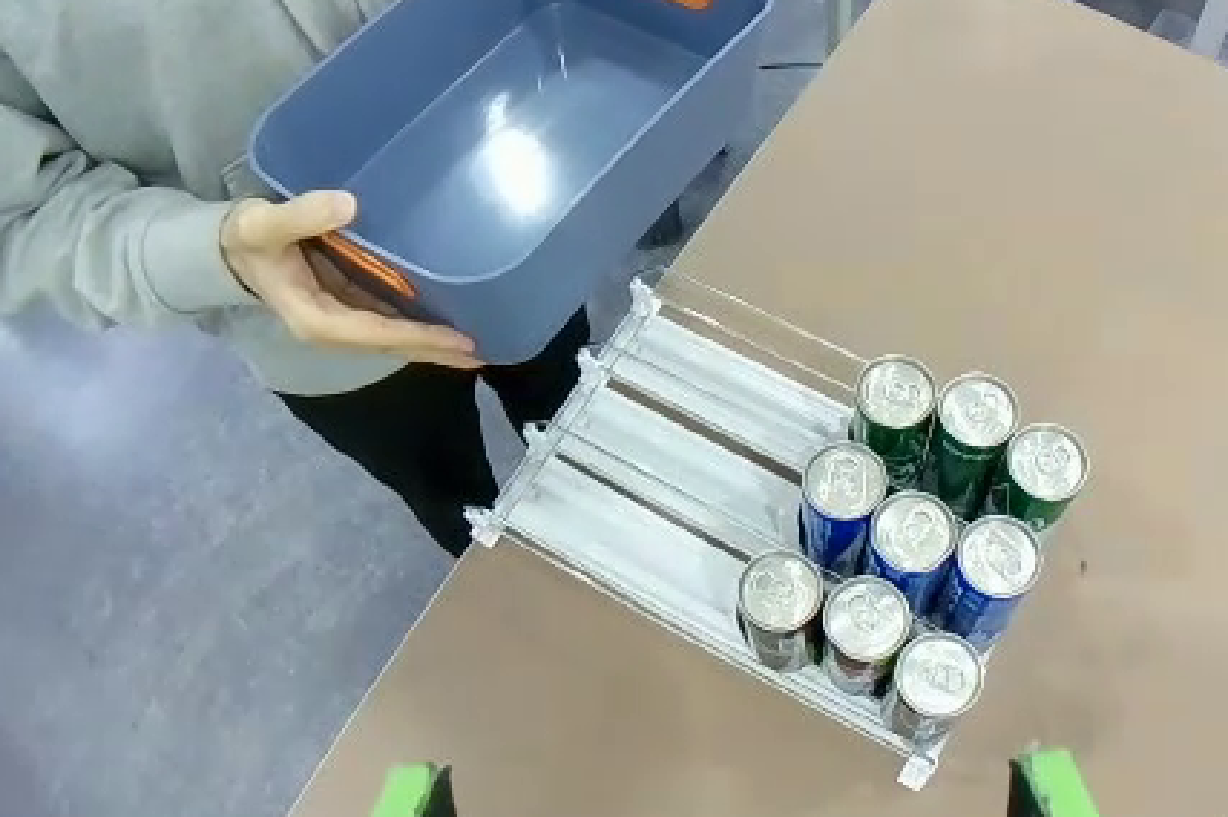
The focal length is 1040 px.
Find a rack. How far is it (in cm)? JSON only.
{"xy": [660, 432], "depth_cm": 79.3}
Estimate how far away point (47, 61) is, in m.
0.463
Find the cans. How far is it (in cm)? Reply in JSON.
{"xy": [918, 548], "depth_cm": 60.1}
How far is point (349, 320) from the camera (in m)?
0.516
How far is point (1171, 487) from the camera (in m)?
0.755
